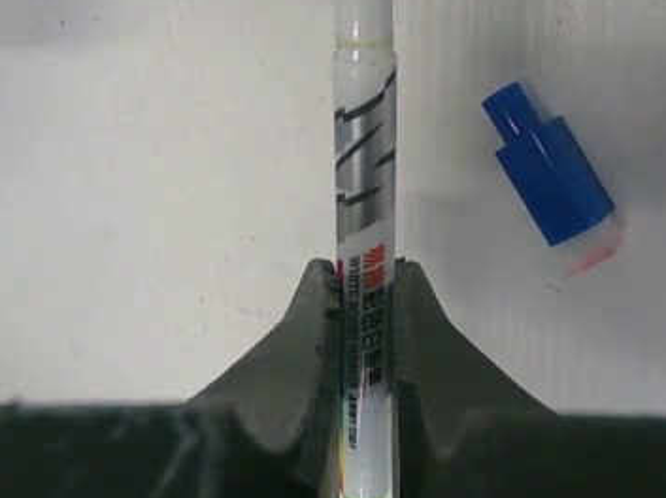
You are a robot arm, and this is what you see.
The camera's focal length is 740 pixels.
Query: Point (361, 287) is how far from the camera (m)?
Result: 0.122 m
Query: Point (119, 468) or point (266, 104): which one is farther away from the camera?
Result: point (266, 104)
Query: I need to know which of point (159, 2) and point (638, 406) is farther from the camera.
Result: point (159, 2)
